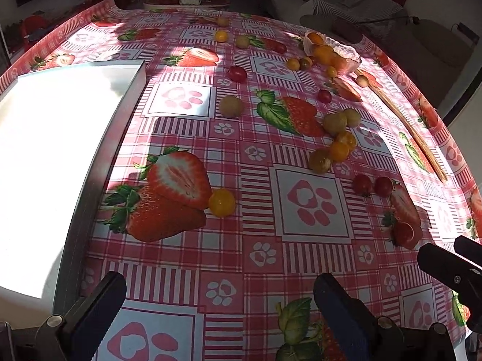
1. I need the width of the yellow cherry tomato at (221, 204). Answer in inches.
0.7 inches
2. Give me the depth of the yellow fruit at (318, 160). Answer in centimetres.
18.4 centimetres
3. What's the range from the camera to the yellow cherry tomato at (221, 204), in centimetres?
15.6 centimetres
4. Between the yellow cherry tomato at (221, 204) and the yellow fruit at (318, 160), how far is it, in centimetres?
10.0 centimetres
